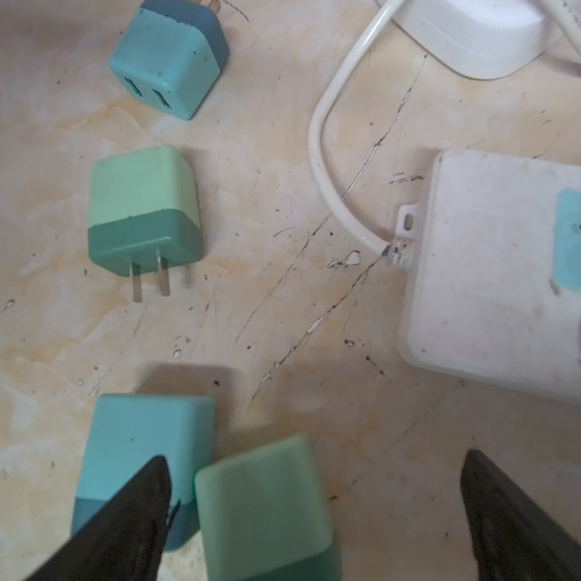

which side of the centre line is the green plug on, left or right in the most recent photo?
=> Left
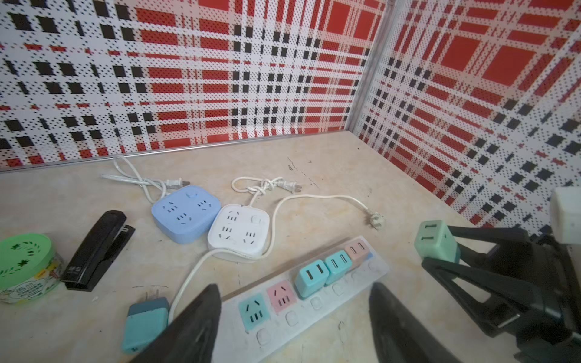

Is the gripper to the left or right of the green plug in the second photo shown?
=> Left
